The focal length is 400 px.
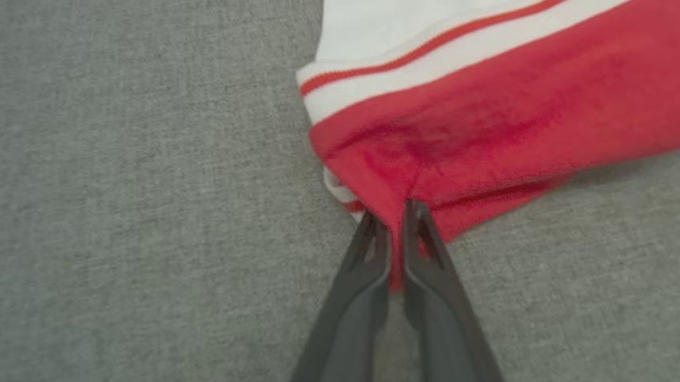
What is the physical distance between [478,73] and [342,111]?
39mm

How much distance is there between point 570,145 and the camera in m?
0.098

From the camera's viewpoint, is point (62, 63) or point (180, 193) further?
point (62, 63)

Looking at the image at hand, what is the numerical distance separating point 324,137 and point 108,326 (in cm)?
6.9

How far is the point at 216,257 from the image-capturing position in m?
0.102

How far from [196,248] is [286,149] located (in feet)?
0.113

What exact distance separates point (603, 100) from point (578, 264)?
46mm

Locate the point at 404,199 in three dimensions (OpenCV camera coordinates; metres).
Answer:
(0.016, 0.002, 0.099)

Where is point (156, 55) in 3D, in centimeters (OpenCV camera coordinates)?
(-5.7, -4.3, 12.9)

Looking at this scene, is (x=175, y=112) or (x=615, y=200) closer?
(x=615, y=200)

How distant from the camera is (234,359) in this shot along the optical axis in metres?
0.094

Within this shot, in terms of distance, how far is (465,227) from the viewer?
100 millimetres

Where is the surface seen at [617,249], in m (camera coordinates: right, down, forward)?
(0.071, 0.015, 0.093)

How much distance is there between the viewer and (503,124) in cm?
10.1

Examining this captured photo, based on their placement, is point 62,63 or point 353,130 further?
point 62,63

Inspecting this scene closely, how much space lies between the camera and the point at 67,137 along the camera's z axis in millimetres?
120

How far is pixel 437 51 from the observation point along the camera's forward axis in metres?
0.111

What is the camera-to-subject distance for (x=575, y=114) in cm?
10.0

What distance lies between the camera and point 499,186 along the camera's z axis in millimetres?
100

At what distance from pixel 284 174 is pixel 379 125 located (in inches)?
1.14

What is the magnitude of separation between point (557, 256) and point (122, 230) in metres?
0.112
